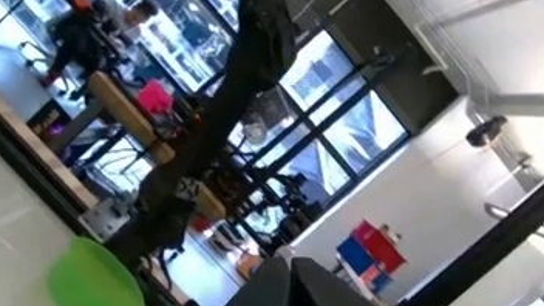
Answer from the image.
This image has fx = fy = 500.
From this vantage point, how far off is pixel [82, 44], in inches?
about 110.3 in
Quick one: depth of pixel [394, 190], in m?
about 3.874 m
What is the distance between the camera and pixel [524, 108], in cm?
about 338.7 cm
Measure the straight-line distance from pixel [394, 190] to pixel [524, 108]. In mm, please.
about 1037 mm
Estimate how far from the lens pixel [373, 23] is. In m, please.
about 3.828 m
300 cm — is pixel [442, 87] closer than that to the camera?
no
